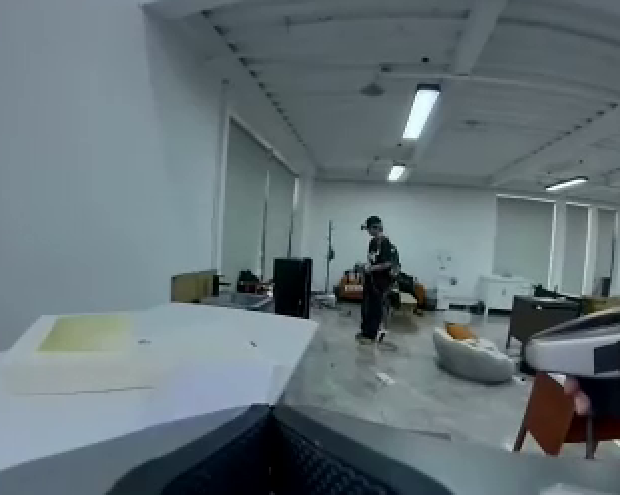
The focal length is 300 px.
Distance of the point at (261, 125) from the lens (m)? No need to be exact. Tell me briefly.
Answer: The depth is 3.5 metres.
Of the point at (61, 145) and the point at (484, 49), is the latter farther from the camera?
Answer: Yes.
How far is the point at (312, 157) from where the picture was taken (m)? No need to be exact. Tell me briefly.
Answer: 5.3 metres.
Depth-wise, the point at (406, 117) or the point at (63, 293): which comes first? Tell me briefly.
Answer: The point at (63, 293) is nearer the lens.
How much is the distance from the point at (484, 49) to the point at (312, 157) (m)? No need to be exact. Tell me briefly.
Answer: Straight line: 3.5 metres.
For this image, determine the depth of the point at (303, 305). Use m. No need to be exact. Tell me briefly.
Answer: The depth is 3.7 metres.
